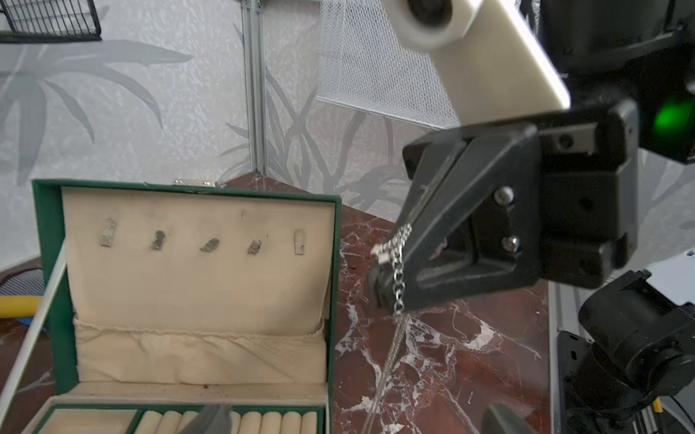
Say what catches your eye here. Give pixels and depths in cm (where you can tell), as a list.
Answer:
- jewelry chain (398,272)
- white strap (23,350): 22.9 cm

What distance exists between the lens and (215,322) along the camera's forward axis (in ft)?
0.93

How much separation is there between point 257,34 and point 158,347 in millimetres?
699

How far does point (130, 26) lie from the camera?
56.4cm

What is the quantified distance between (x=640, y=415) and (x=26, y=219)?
34.21 inches

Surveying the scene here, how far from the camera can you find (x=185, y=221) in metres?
0.27

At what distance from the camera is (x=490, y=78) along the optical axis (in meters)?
0.14

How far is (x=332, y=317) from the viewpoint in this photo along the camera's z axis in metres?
0.28

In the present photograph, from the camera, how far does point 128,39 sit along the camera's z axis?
0.57 meters

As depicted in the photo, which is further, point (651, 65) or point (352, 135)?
point (352, 135)

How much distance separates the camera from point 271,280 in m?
0.28

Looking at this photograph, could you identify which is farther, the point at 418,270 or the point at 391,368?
the point at 391,368

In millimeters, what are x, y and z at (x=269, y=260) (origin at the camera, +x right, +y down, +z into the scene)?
(-68, 37, 282)

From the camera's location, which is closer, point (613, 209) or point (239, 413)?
point (613, 209)

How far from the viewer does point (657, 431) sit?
1.102ft

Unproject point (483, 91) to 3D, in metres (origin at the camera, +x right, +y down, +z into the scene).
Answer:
(0.061, -0.053, 0.147)

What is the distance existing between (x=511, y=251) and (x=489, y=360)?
0.33 meters

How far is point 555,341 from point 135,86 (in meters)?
0.79
